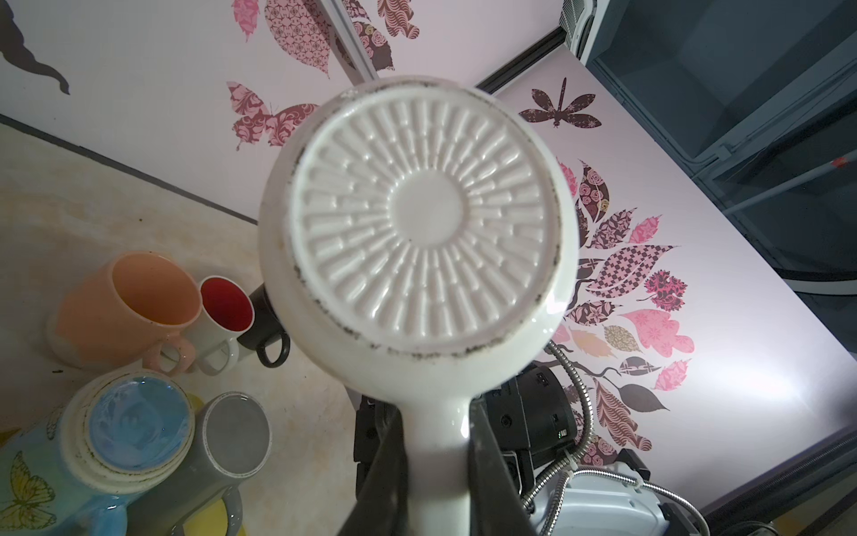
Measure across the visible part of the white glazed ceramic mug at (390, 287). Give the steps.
Real size ≈ 7.4 cm
Edges: (260, 231), (537, 351)
Apparent size = √((537 - 260)² + (351 - 231)²) = 302 px
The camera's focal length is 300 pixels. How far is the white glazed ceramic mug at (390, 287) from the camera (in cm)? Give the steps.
Distance = focal length × real size / apparent size = 300 × 7.4 / 302 = 7.4 cm
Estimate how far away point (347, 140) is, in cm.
7.7
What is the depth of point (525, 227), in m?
0.079
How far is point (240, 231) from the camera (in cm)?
66.5
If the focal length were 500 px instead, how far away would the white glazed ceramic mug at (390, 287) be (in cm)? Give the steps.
Distance = focal length × real size / apparent size = 500 × 7.4 / 302 = 12.3 cm
